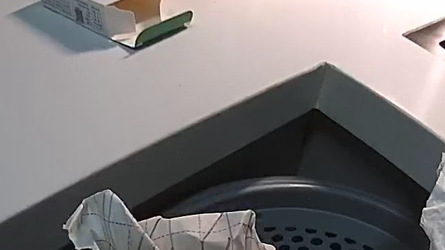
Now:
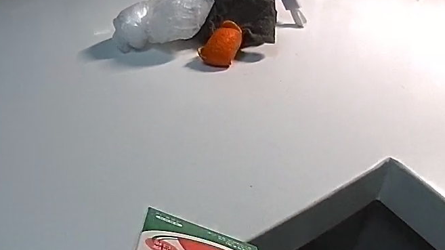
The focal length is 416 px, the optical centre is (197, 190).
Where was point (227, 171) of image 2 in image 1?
[157, 75]
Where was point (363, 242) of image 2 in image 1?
[308, 156]
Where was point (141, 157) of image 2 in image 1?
[72, 68]
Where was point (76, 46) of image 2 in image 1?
out of view
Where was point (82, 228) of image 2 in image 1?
[10, 133]
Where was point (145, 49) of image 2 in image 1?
out of view
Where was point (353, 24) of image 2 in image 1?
out of view
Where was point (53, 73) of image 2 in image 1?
out of view
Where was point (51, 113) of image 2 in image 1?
out of view
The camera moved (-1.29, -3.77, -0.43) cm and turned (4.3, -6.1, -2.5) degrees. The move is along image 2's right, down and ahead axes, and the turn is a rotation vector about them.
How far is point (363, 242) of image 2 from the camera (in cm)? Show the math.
Same point in image 1: (308, 156)
Lens distortion: too large to triangulate
Estimated depth ≈ 32.6 cm
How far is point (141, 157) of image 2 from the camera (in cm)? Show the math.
Same point in image 1: (72, 68)
Lens distortion: too large to triangulate
Estimated depth ≈ 24.8 cm
